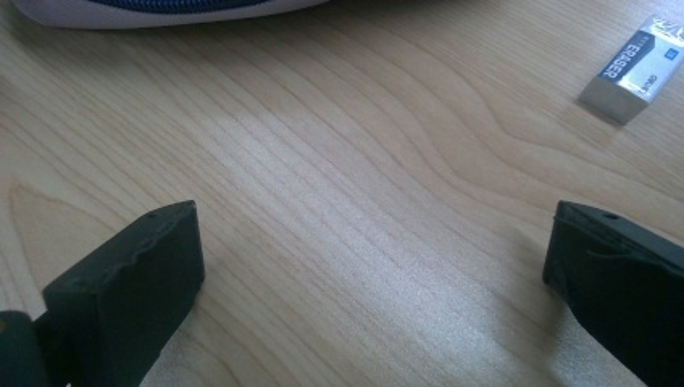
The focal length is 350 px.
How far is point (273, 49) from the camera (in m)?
0.136
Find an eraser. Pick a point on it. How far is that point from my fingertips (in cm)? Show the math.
Where the fingertips would meet: at (369, 213), depth ≈ 11.2 cm
Eraser: at (625, 86), depth ≈ 11.2 cm
Forward = object depth - fingertip depth = 11.2 - 11.2 = 0.0 cm
Right of the fingertips ≈ 8.2 cm
Down from the fingertips ≈ -4.1 cm
Straight-line distance = √(forward² + right² + down²) = √(0.0² + 8.2² + (-4.1)²) = 9.2 cm
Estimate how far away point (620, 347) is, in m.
0.068
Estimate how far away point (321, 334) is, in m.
0.090
